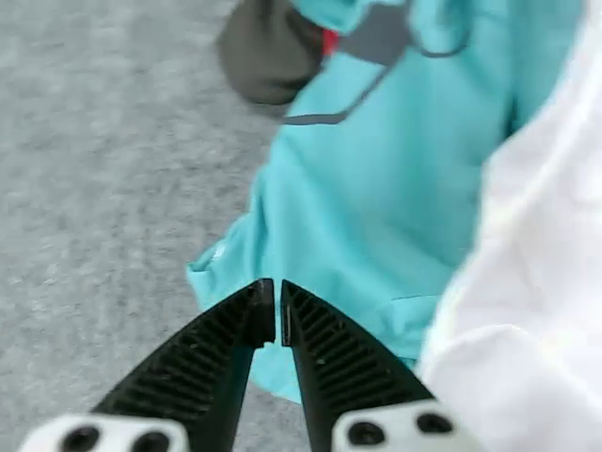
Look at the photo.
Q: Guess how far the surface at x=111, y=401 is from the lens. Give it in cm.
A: Approximately 8.3 cm.
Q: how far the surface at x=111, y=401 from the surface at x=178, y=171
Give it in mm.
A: I get 162 mm.
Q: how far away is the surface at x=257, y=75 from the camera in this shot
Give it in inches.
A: I'd estimate 8.2 in.
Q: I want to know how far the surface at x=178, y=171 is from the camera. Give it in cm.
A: 23.0 cm, roughly.
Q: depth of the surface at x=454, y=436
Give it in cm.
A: Looks like 7.5 cm.
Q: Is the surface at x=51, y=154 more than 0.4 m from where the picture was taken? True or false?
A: false
